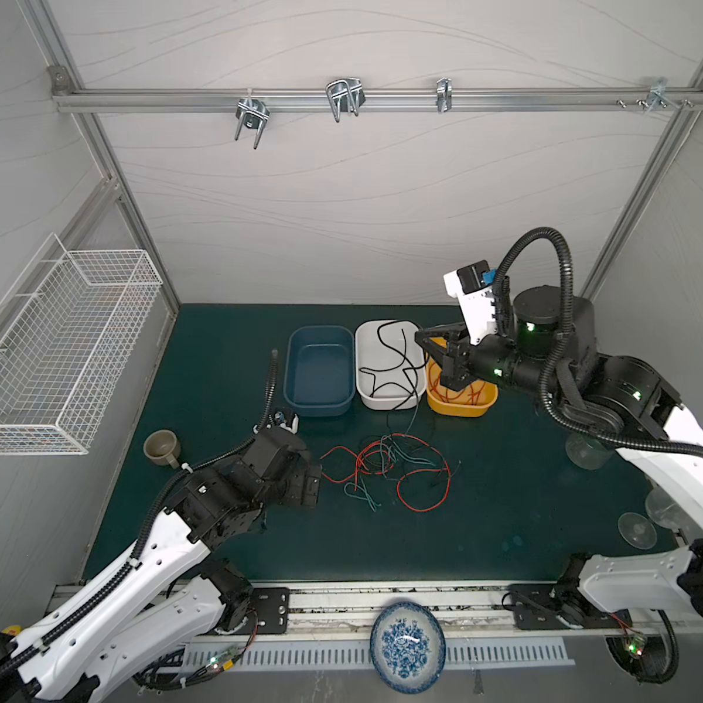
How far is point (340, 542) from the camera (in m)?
0.828
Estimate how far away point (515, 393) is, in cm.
47.3
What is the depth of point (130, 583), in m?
0.442
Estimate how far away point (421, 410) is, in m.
1.008
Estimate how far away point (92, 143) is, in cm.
86.9
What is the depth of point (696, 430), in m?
0.414
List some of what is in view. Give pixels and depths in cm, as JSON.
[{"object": "green cable", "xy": [385, 509], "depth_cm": 86.8}, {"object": "right metal bolt bracket", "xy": [658, 95], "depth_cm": 78.0}, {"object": "small metal hook clamp", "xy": [444, 101], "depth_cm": 79.3}, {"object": "beige mug", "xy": [161, 447], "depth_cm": 93.0}, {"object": "tangled black cables", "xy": [354, 515], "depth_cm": 86.2}, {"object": "blue white patterned plate", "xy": [408, 645], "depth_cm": 71.0}]
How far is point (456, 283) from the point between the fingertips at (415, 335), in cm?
11.4
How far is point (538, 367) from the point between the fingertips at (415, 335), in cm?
19.9
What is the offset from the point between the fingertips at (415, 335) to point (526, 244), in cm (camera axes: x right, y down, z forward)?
8.5, -8.3, -18.1
